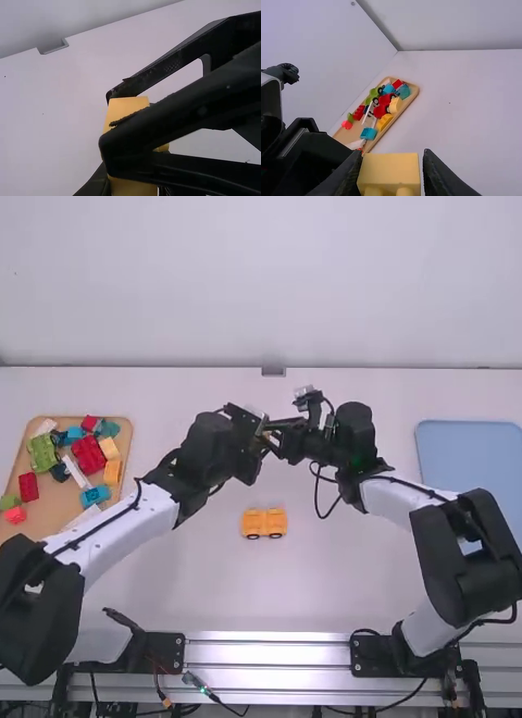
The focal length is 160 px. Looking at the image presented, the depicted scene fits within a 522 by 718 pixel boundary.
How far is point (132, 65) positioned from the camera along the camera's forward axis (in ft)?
1.219

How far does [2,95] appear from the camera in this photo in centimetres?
29.1

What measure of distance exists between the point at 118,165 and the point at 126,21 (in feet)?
1.548

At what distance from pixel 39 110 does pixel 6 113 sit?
0.052 metres

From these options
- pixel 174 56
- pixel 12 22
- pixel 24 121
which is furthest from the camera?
pixel 12 22

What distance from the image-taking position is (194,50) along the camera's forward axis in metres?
0.085

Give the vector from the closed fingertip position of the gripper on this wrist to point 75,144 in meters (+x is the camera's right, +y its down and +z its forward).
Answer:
(-0.098, 0.042, 0.170)

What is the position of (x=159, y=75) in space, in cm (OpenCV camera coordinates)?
(1.4, -1.3, 8.7)

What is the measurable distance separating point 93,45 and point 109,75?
10.3cm

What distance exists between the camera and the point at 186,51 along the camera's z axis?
0.276 ft

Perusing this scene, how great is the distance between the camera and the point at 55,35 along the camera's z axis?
39.4cm

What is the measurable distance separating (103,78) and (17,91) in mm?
165

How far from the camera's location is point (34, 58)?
0.345 meters

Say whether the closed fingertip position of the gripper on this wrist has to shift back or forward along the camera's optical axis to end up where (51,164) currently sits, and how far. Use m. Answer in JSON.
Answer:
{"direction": "forward", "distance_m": 0.151}

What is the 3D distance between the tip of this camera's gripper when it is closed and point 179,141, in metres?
0.218

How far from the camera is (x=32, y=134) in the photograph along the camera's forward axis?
0.264 m

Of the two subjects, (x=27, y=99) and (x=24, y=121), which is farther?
(x=27, y=99)

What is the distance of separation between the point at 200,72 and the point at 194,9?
287 millimetres

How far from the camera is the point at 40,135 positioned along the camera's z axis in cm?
26.5

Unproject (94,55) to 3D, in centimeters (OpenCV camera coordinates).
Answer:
(-9.3, -10.3, 37.1)

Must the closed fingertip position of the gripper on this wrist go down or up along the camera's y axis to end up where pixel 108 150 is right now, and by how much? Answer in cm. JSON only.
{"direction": "up", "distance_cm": 1.8}

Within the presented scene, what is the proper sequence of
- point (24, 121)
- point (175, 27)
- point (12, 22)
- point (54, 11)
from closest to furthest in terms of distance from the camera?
point (24, 121), point (12, 22), point (54, 11), point (175, 27)

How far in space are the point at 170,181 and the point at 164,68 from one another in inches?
2.19

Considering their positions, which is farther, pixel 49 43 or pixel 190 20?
pixel 190 20

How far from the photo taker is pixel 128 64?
1.215ft

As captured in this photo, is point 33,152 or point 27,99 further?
point 27,99

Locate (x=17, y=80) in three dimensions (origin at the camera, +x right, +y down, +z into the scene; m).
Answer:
(-0.231, -0.036, 0.311)
